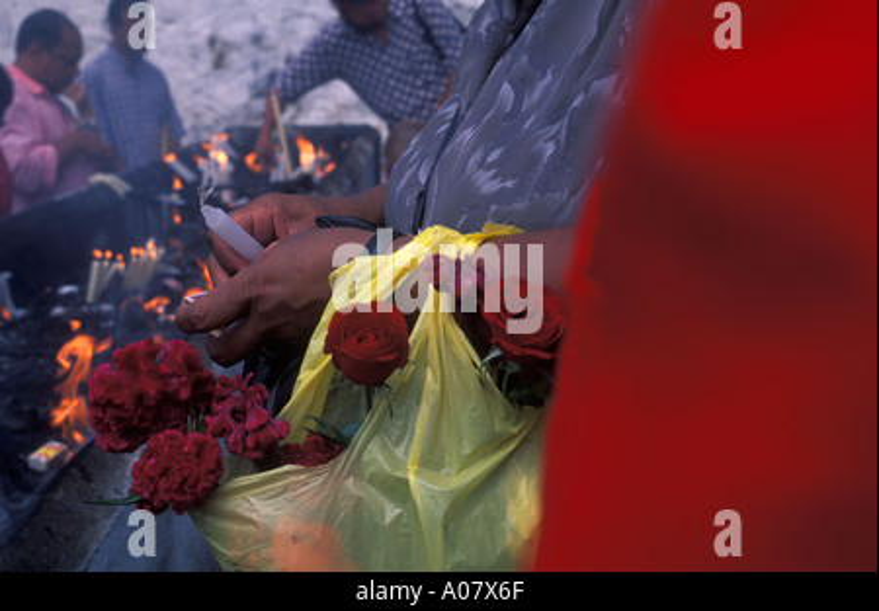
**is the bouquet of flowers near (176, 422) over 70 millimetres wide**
yes

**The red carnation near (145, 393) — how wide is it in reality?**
89 millimetres

